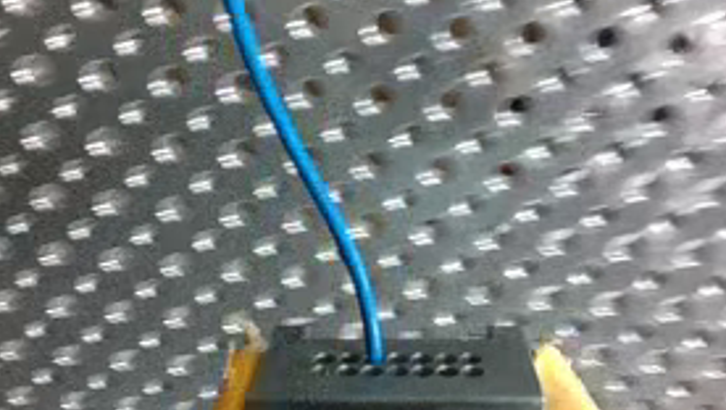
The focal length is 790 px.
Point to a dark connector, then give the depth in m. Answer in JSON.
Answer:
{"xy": [390, 371], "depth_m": 0.117}

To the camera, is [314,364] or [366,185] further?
[366,185]

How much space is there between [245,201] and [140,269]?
4.5 cm

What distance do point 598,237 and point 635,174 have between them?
0.022 m

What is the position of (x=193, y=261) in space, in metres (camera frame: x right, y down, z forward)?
(-0.055, 0.018, 0.258)

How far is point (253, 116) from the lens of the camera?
235mm

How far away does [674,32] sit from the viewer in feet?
0.699

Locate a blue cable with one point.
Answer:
(295, 153)

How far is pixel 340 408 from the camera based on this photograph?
11.0cm

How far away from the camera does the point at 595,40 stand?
8.52 inches

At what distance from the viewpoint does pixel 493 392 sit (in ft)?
0.363

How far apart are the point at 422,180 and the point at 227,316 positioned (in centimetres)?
8.3

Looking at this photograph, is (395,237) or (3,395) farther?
(3,395)

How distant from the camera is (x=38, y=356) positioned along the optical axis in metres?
0.280

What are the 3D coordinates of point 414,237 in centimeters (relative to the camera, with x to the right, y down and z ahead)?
(1.6, 1.0, 24.7)

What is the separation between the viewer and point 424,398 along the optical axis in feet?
0.360

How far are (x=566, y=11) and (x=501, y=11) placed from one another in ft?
0.057

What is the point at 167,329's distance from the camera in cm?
27.0

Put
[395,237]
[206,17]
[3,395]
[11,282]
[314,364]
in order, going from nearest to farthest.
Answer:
[314,364] < [206,17] < [395,237] < [11,282] < [3,395]
